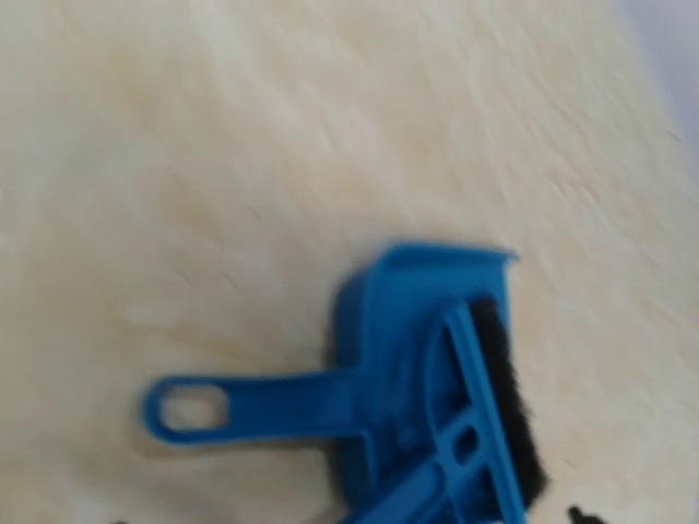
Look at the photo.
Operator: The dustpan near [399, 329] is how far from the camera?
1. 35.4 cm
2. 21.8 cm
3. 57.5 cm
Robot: 2
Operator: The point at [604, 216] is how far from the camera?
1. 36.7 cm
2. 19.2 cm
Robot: 1
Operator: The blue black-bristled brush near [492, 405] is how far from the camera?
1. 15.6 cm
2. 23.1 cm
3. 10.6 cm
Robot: 2
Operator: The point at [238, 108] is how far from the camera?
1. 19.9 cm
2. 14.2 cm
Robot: 1
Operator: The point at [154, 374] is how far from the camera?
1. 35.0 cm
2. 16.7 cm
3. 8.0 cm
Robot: 2
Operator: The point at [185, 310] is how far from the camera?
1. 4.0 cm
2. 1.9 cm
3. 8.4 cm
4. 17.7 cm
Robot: 4
